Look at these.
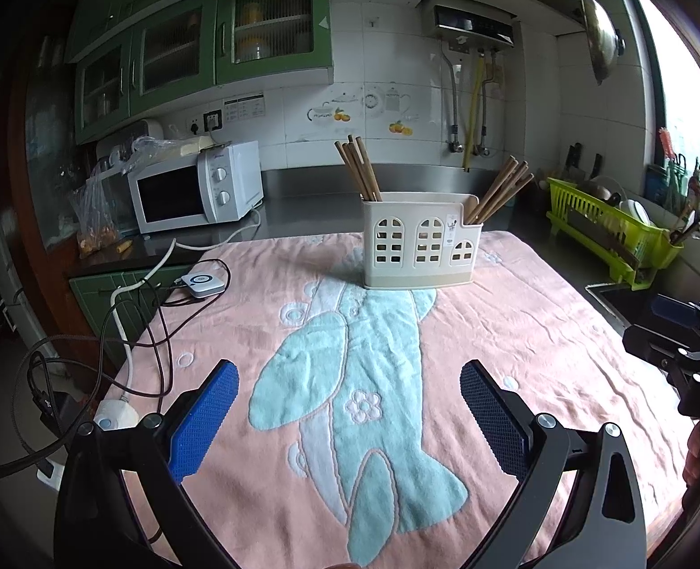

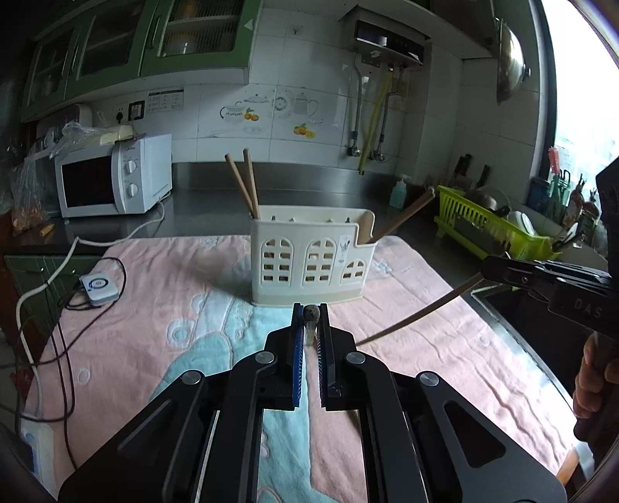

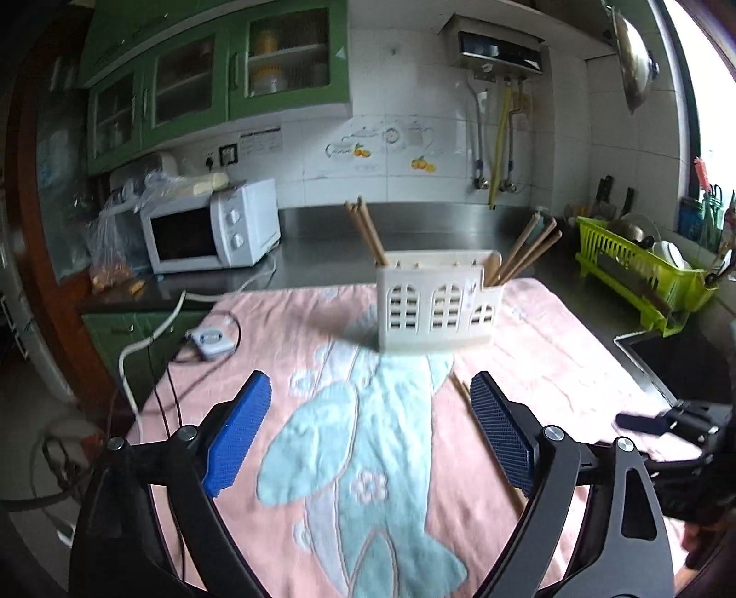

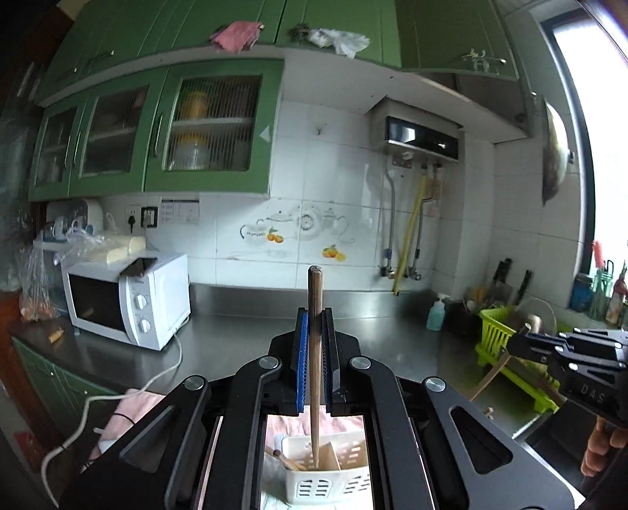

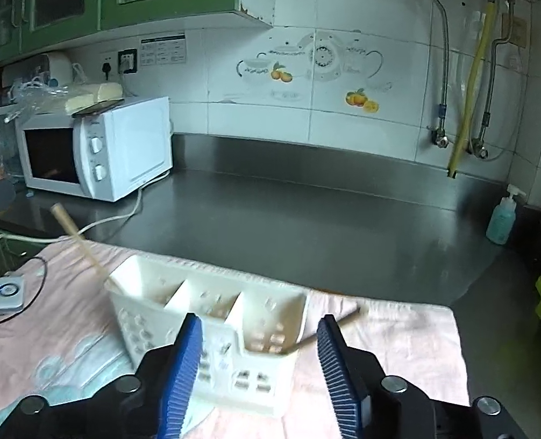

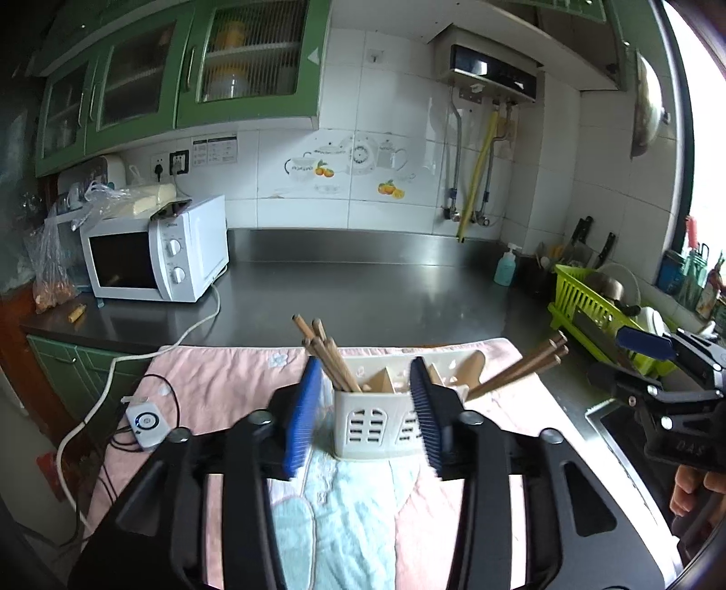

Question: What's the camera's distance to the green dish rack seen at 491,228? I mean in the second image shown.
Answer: It's about 22.2 in away.

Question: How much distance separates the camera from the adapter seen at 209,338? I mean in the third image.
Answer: Approximately 17.1 in.

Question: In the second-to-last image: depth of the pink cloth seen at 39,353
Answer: Depth: 13.9 in.

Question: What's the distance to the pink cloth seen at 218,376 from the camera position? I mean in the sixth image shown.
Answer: Approximately 17.2 in.

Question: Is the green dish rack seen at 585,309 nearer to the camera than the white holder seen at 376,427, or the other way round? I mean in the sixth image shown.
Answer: The white holder, it seems.

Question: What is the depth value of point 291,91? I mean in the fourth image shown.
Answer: Estimated at 29.6 in.

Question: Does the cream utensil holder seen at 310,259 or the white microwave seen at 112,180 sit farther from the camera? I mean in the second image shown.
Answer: The white microwave.

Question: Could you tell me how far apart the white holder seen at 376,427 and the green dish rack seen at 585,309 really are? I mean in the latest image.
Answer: About 25.7 in.

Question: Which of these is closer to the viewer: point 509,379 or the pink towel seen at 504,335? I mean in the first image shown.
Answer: Looks like point 509,379.

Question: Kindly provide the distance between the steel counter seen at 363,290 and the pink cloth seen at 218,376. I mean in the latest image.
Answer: 19.7 in or so.

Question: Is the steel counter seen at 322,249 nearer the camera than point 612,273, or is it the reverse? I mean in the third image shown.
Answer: Point 612,273 is closer to the camera.

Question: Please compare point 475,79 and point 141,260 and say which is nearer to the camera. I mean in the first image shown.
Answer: It looks like point 141,260 is nearer.

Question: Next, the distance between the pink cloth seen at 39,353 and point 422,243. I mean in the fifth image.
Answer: About 31.1 in apart.

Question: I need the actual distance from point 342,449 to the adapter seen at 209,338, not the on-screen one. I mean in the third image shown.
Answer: Close to 12.0 in.

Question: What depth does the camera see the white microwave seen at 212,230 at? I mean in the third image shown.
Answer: The camera is 29.4 in from the white microwave seen at 212,230.

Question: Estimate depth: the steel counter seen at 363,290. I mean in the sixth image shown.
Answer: Approximately 32.8 in.

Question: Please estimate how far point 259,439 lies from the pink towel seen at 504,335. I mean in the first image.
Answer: About 12.8 in apart.

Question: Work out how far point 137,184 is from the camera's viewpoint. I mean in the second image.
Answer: Somewhere near 22.7 in.

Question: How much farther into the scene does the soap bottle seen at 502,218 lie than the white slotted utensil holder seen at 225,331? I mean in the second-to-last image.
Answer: Roughly 18.3 in farther from the camera.

